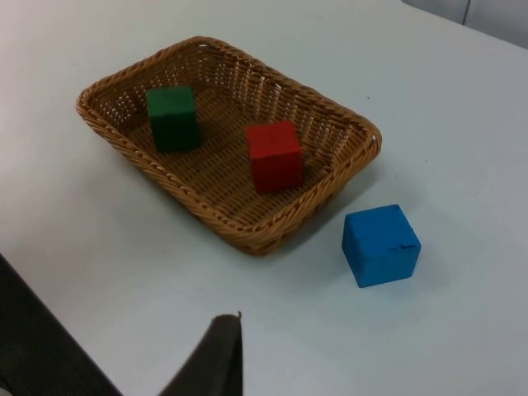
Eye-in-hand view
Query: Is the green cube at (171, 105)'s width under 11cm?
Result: yes
